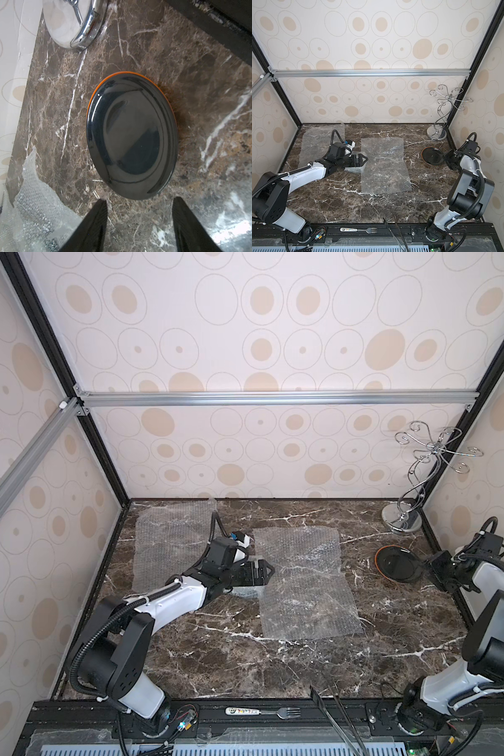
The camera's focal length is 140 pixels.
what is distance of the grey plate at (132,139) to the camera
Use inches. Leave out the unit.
7.4
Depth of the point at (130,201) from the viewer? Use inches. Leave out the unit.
8.8
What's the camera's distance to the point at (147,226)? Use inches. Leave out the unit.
8.2
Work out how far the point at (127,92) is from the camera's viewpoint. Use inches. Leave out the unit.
7.0
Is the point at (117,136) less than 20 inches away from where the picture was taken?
Yes
